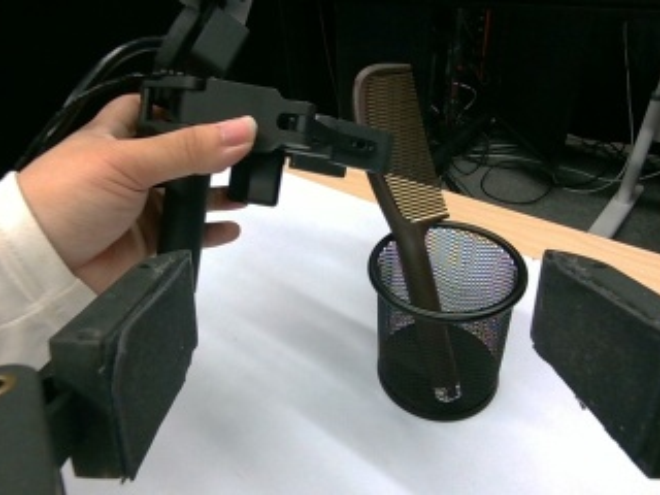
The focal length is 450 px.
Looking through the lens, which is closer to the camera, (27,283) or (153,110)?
(27,283)

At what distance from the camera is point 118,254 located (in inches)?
8.39

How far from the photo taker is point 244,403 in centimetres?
31.1

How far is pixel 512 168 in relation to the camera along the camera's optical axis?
1869 millimetres

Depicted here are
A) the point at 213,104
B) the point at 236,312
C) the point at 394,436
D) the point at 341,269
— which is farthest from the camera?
the point at 341,269

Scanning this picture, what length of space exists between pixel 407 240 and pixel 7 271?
0.662ft

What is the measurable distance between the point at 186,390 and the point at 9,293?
17.0 cm

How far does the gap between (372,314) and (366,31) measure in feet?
4.437

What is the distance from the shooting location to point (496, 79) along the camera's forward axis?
1.920m

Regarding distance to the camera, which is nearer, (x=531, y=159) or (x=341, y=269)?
(x=341, y=269)

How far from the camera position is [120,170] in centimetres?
18.4

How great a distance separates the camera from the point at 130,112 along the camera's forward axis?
223 mm

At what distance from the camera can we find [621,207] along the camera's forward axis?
59.45 inches

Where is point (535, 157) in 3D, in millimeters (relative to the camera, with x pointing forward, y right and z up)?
(1912, 876, 383)

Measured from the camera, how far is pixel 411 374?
27.2cm

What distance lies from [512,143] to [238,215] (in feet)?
6.058

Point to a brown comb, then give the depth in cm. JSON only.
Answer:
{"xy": [403, 155], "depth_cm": 27.7}

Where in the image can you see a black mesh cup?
(448,320)

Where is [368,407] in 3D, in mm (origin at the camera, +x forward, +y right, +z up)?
(301, 26, -107)
